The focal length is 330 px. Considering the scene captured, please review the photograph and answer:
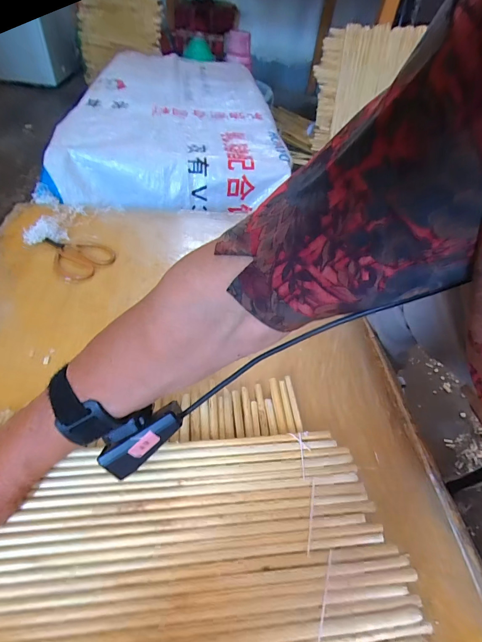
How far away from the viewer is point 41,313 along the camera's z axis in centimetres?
40.6

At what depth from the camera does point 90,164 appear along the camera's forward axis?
1.918 feet

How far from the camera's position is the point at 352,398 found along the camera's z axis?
0.37 m

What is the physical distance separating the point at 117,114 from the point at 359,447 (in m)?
0.77

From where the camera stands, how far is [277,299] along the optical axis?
180 mm

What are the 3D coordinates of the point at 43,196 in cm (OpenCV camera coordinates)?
(-33.8, -21.3, 55.9)

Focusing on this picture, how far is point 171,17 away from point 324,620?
2522mm

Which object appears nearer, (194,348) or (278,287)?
(278,287)

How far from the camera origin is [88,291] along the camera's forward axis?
1.445 feet

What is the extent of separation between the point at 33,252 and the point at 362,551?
52.8 cm

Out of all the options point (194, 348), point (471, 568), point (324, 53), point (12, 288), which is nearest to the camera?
point (194, 348)

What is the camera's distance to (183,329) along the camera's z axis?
0.20 m

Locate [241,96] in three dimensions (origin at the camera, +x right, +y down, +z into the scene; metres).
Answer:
(0.002, -0.579, 0.840)

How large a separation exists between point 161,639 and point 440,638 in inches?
8.24

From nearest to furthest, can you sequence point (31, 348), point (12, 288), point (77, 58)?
point (31, 348) → point (12, 288) → point (77, 58)

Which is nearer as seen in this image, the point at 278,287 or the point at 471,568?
the point at 278,287

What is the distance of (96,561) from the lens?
0.783 ft

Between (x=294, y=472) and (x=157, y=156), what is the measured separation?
584 millimetres

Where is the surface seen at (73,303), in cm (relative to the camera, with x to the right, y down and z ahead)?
(-21.7, -2.3, 42.4)

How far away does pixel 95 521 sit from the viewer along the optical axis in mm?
255

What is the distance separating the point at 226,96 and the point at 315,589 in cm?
99.0

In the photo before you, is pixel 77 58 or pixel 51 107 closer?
pixel 51 107

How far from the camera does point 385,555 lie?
10.14 inches
